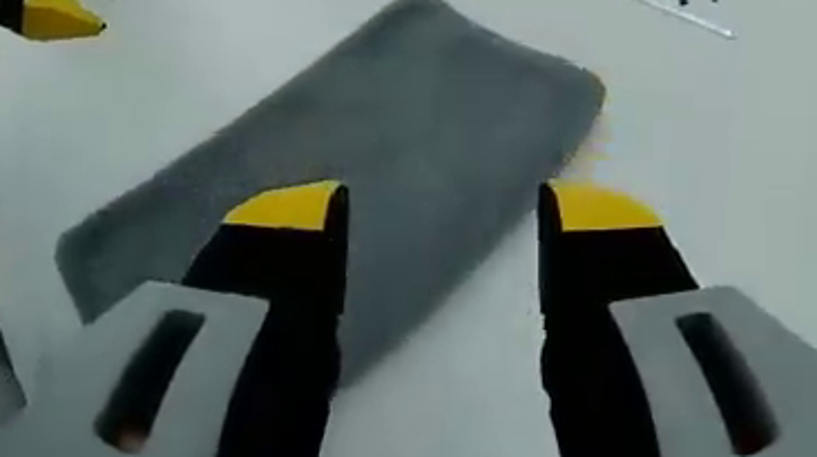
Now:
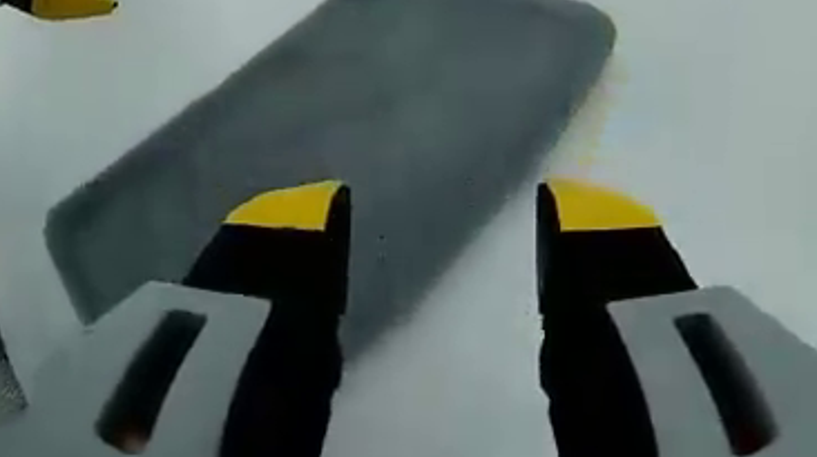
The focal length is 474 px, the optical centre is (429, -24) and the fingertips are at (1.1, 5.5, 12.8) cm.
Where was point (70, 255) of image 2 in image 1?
[82, 281]
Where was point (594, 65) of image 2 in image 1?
[585, 123]
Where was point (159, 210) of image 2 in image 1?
[169, 245]
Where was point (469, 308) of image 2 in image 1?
[462, 347]
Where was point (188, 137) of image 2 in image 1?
[198, 175]
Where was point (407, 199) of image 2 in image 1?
[404, 243]
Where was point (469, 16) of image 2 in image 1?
[469, 73]
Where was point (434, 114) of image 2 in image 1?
[433, 165]
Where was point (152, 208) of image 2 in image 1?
[163, 243]
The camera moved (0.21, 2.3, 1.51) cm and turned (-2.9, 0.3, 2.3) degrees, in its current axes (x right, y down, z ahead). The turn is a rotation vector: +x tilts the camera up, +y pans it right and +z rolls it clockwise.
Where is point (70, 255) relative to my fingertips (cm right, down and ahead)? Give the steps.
Same point in image 1: (82, 281)
Lens distortion: noticeable, but triangulation still works here
Corrected for the turn = (82, 281) rotated by (2.9, -0.3, -2.3) degrees = (101, 262)
Parallax in x = 101 - 70 = 31 px
Pixels from centre = 101 - 429 = -328 px
Depth = (focal length * move right - pixels from centre * move ahead) / parallax = (474 * 0.21 - (-328) * 1.51) / 31 = (99.54 - (-495.28)) / 31 = 594.82 / 31 = 19.2 cm
Right of the camera ~ -22.6 cm
Down from the camera ~ 17.5 cm
Offset = (right, down, depth) - fingertips = (-22.6, 17.5, 19.2) - (1.1, 5.5, 12.8) = (-23.7, 12.0, 6.4) cm
Would closing now pinch that exact spot? no
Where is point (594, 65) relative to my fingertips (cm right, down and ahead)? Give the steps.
Same point in image 1: (585, 123)
Lens distortion: too large to triangulate
Depth by eye ~ 27.4 cm
Right of the camera ~ 10.1 cm
Down from the camera ~ 5.5 cm
Offset = (right, down, depth) - fingertips = (10.1, 5.5, 27.4) - (1.1, 5.5, 12.8) = (9.0, 0.0, 14.6) cm
Would closing now pinch that exact spot? no
